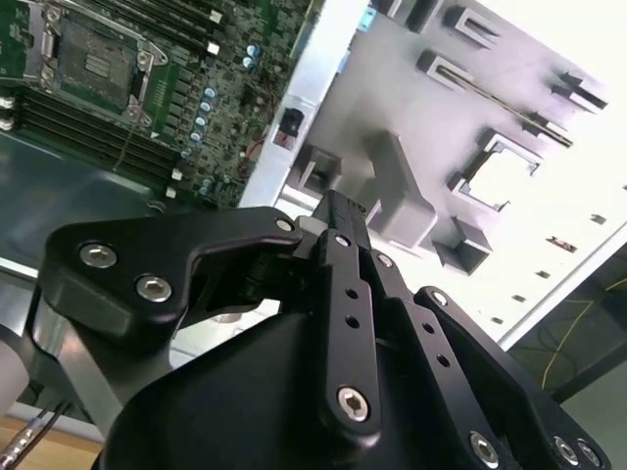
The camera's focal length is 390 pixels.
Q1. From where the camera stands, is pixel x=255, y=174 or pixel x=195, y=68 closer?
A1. pixel x=255, y=174

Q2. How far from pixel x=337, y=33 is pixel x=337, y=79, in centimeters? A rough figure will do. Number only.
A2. 17

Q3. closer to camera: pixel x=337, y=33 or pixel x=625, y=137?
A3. pixel x=337, y=33

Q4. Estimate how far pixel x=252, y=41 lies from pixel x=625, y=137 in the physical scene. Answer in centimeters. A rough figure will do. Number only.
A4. 34

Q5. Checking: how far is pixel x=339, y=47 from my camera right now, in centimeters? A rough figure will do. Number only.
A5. 17

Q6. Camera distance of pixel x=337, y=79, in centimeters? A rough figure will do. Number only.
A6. 33

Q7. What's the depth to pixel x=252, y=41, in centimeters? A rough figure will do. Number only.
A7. 30

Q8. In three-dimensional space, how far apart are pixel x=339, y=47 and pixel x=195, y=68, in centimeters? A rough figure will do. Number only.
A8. 19

